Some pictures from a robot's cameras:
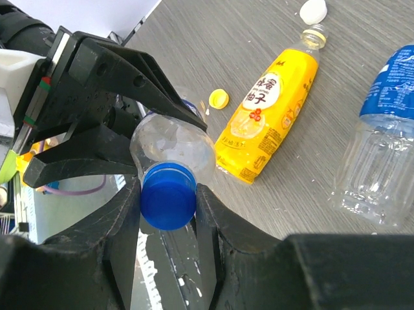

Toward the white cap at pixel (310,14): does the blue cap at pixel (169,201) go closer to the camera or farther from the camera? farther
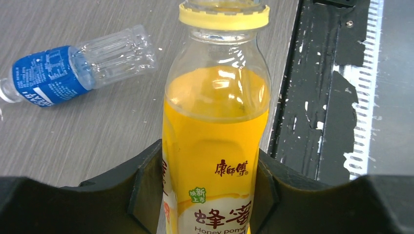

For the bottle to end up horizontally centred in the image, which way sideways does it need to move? right
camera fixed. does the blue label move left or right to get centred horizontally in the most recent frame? right
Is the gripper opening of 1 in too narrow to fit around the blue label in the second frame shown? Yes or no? yes
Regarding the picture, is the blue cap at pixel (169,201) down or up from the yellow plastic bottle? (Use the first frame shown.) down
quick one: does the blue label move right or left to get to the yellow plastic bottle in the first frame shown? left
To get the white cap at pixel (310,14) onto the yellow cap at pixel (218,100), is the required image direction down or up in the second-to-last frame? down
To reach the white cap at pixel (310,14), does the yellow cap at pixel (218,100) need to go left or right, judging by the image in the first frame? right
